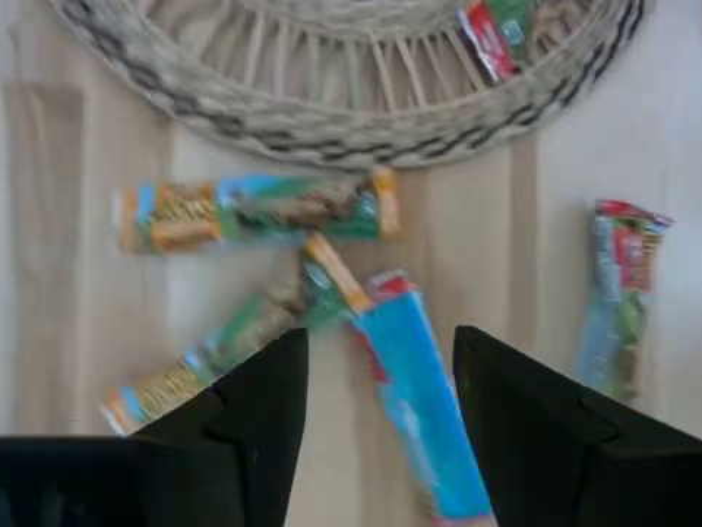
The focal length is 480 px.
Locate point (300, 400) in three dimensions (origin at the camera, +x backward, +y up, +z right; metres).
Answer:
(-0.094, -0.027, -0.010)

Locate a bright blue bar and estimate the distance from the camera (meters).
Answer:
(414,407), 0.238 meters

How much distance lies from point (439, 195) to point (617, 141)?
0.11 meters

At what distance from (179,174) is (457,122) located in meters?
0.14

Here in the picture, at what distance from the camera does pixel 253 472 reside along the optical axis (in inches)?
2.49

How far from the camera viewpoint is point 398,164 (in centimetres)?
24.6

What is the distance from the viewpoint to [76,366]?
22.9 centimetres

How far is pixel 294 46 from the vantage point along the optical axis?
240 mm

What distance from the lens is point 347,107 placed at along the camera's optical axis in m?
0.24

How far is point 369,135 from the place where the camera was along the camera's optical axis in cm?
24.4

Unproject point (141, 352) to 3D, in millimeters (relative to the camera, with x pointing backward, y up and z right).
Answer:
(-233, -44, -105)

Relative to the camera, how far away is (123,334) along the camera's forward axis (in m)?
0.23

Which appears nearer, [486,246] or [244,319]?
[244,319]

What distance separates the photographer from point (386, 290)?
0.24 meters

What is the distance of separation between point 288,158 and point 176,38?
0.264ft

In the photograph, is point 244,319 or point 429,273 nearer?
point 244,319

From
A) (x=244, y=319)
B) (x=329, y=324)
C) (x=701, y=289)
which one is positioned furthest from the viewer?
(x=701, y=289)

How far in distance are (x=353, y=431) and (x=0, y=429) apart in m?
0.17
